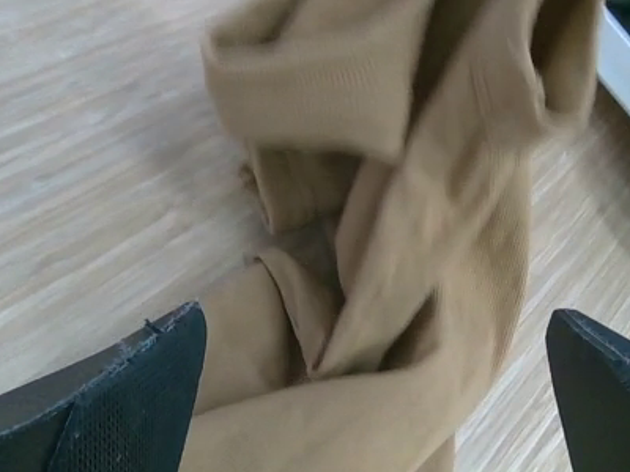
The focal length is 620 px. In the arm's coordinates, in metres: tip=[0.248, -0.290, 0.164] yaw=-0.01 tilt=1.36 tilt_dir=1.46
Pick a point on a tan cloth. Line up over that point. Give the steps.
Tan cloth: pixel (391, 82)
Spot straight below the gripper: (251, 407)
Error right in the picture ~ 0.011 m
Error up in the picture ~ 0.089 m
Picture right, in the arm's axes = (cos(yaw), sin(yaw)) = (cos(-0.01), sin(-0.01)) = (1.000, -0.010)
Picture up, in the arm's axes = (-sin(yaw), cos(yaw)) = (0.010, 1.000)
Move = error right * picture right + error up * picture up = 0.011 * (1.000, -0.010) + 0.089 * (0.010, 1.000) = (0.012, 0.089) m
Target = tip + move = (0.248, -0.290) + (0.012, 0.089) = (0.260, -0.201) m
Distance to move = sqrt(0.012**2 + 0.089**2) = 0.090 m
Lined up to begin with (within 0.02 m)? 0.090 >= 0.02, so no
